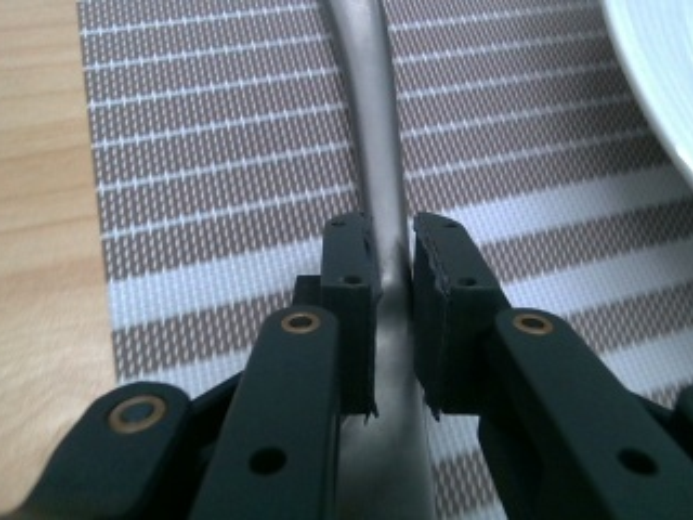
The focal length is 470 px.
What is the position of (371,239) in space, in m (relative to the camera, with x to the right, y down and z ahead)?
(0.005, -0.004, 0.100)

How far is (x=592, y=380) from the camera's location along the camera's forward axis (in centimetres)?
6.0

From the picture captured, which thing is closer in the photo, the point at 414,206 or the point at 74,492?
the point at 74,492

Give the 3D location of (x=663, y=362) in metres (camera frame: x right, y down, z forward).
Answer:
(0.078, 0.025, 0.113)

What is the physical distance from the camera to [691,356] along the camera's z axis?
0.373ft

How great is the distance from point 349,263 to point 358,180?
4.1 cm

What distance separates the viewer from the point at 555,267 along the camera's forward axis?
11.9cm

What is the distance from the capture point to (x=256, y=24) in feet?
0.459

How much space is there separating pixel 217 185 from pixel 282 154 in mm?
19

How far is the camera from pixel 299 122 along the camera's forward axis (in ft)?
0.422

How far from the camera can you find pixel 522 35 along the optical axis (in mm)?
147

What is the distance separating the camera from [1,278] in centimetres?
10.8

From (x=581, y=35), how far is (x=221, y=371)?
149mm

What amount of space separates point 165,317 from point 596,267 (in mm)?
107

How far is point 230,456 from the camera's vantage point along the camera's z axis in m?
0.050

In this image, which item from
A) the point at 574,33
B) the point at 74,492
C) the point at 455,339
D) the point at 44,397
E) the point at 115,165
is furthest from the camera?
the point at 574,33

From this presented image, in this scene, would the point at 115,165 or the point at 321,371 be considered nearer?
the point at 321,371
